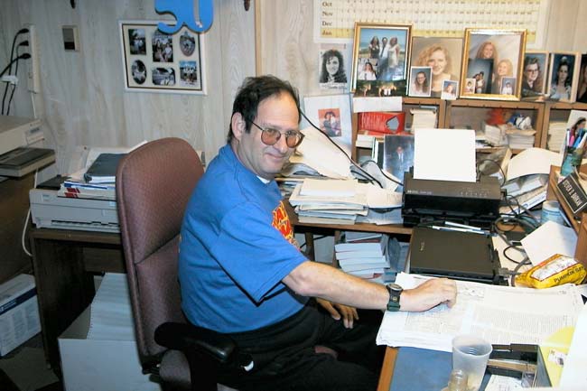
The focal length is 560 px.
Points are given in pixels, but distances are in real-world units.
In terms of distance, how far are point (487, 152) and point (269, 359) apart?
133cm

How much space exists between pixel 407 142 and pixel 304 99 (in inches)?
20.2

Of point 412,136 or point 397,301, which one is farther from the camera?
point 412,136

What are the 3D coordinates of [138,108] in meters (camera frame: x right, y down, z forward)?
(-0.72, -0.40, 2.61)

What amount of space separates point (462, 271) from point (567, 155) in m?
0.67

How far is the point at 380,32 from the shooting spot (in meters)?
2.31

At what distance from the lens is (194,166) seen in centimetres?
169

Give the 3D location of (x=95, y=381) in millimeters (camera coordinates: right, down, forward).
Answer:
(-765, 718, 2162)

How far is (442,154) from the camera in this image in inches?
77.7

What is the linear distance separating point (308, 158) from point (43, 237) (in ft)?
3.58

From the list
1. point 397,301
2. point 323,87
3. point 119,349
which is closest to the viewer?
point 397,301

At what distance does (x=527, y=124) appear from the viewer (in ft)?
7.52

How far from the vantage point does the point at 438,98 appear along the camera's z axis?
90.7 inches

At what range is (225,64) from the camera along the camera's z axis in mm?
2471

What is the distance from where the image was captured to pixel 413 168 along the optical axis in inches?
78.5

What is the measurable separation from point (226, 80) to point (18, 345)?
1515 mm

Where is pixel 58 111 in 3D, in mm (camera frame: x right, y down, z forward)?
(-1117, -399, 2658)

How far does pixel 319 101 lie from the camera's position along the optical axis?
8.11ft

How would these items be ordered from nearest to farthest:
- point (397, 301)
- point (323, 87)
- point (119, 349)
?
point (397, 301)
point (119, 349)
point (323, 87)

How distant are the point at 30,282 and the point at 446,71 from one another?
2.04m

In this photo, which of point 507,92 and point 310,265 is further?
point 507,92

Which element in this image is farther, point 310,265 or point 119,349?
point 119,349

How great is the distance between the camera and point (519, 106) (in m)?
2.21
